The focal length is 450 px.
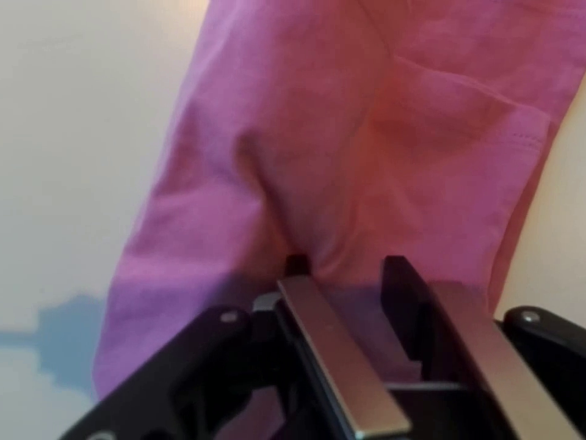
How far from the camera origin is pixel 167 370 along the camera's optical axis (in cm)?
9.3

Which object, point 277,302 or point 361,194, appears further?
point 361,194

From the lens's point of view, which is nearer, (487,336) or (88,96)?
(487,336)

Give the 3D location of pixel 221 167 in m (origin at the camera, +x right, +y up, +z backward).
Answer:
(-0.023, 0.017, -0.143)

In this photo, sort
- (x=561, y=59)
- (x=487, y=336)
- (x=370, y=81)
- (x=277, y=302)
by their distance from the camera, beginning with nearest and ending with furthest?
1. (x=487, y=336)
2. (x=277, y=302)
3. (x=370, y=81)
4. (x=561, y=59)

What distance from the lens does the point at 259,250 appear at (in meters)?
0.14

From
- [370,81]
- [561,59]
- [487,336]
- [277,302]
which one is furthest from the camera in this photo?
[561,59]

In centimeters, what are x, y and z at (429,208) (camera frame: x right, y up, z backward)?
(5.3, 0.5, -17.8)

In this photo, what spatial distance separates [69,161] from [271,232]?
85 mm

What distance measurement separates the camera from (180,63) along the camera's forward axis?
16.5 centimetres

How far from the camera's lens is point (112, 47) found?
0.16 metres

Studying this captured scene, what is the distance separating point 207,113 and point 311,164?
3.7 cm

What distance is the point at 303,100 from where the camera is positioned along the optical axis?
0.457ft

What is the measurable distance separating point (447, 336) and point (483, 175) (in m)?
0.09

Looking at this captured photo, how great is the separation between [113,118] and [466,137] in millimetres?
136

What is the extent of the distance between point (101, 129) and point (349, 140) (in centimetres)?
9.3

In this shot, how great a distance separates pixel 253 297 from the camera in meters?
0.15

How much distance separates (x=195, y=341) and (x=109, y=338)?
6.6 centimetres

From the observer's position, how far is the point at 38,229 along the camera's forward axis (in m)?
0.17

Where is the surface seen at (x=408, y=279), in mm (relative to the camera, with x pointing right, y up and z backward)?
(38, -20, -150)

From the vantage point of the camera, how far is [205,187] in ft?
0.48

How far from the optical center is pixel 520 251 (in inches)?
7.59

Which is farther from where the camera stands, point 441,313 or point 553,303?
point 553,303
